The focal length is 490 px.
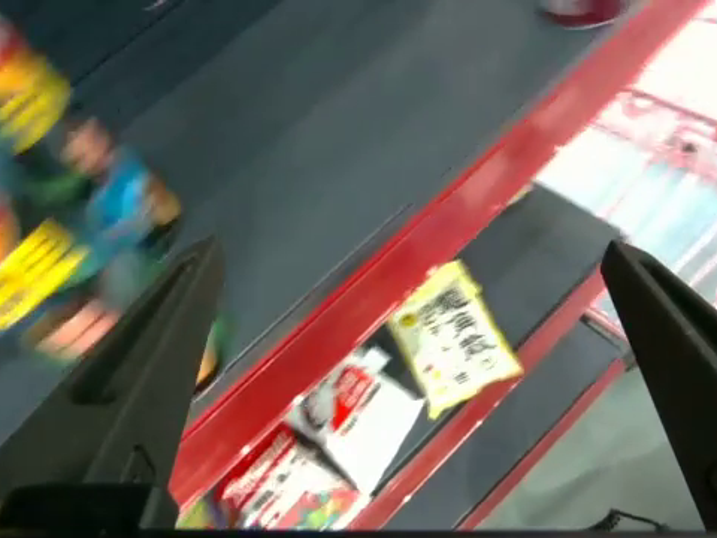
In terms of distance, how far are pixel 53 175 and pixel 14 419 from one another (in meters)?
0.17

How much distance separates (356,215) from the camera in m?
0.32

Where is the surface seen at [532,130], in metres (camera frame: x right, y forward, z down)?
(0.116, 0.323, -0.092)

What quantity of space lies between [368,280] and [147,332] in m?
0.21

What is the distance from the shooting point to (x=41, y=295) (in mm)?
189

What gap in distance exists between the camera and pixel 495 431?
39.02 inches

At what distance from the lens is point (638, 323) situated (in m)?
0.11

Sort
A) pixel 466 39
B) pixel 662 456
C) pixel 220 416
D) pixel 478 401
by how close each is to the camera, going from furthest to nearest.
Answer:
1. pixel 662 456
2. pixel 478 401
3. pixel 466 39
4. pixel 220 416

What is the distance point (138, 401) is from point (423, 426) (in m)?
0.61

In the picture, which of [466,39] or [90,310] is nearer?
[90,310]

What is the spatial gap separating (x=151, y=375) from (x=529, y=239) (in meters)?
0.72

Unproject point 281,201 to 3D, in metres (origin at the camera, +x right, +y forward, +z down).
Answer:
(-0.054, 0.346, -0.047)

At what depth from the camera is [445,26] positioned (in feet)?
1.28

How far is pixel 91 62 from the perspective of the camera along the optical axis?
0.43 meters

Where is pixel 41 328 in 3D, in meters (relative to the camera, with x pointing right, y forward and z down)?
(-0.126, 0.198, 0.024)

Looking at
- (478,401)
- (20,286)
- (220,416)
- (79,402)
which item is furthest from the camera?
(478,401)

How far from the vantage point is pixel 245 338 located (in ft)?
0.96

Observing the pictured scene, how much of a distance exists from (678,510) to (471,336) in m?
0.66

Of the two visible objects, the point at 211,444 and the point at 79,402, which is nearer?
the point at 79,402

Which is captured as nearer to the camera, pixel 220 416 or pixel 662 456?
pixel 220 416

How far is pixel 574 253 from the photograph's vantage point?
709 mm

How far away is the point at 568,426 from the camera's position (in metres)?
0.98

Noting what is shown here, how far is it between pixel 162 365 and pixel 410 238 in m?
0.23
